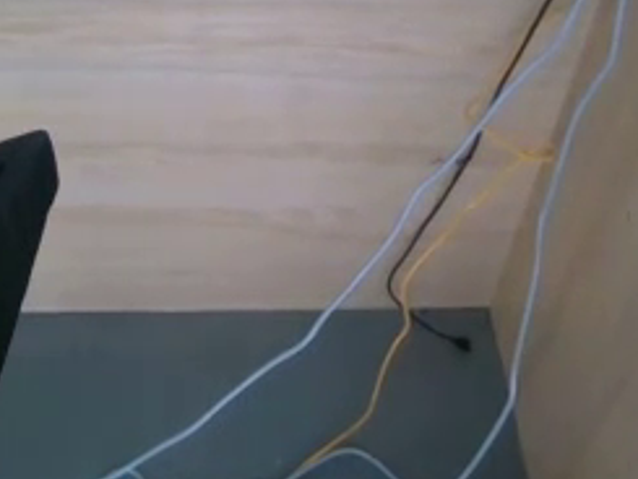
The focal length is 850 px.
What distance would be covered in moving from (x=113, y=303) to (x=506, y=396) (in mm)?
549

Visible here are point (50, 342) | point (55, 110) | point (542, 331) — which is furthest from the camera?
point (50, 342)

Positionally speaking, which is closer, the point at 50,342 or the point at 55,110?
the point at 55,110

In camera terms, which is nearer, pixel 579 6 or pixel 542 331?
pixel 579 6

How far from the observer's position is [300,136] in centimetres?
98.9

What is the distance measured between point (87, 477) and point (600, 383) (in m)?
0.61

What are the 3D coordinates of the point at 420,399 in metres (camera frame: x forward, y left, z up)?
(1.140, -0.134, -0.211)

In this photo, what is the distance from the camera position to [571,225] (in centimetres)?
95.6

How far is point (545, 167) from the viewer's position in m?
1.02

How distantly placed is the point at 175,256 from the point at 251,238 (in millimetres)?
105

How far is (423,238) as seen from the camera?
1.13 meters

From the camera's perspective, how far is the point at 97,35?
867 mm

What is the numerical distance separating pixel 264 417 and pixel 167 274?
0.750 feet

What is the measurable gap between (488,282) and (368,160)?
300 millimetres

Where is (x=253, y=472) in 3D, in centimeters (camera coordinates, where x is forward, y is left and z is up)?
(107.6, 8.0, -28.8)

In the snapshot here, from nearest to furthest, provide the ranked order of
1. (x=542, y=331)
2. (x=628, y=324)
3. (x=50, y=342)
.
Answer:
(x=628, y=324) < (x=542, y=331) < (x=50, y=342)

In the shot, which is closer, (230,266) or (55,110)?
(55,110)

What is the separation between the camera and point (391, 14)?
86.8cm

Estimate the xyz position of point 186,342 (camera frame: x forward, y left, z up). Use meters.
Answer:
(1.161, 0.177, -0.139)

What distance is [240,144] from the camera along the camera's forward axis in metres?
0.99

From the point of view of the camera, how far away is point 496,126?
982 mm

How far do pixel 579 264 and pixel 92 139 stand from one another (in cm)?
56.1

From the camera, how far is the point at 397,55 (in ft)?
2.98
